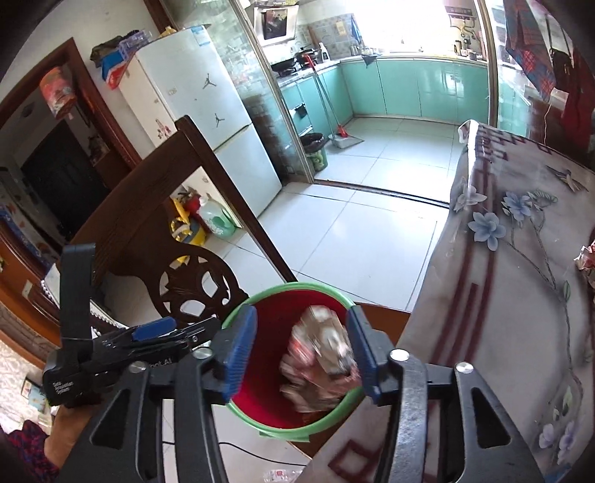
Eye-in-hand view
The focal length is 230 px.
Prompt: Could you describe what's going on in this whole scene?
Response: A gripper with blue-padded jaws is held over a red bin with a green rim, and a crumpled, blurry item is in or dropping into it. A carved wooden chair and a table with a flowery cloth are close by. Further back are a white fridge and a bright kitchen with teal cabinets.

Prompt: If I'm looking through this camera, how far away is the fridge located at (x=208, y=122), in meters?
Response: roughly 1.13 m

Prompt: The surface at (x=141, y=255) is how far from the camera, in meters?
Response: roughly 0.31 m

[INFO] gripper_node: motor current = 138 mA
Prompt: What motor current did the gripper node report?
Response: The gripper node reported a motor current of 138 mA.

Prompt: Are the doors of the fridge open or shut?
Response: The fridge doors are shut.

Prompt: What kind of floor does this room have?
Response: The floor is covered in large, pale, shiny tiles.

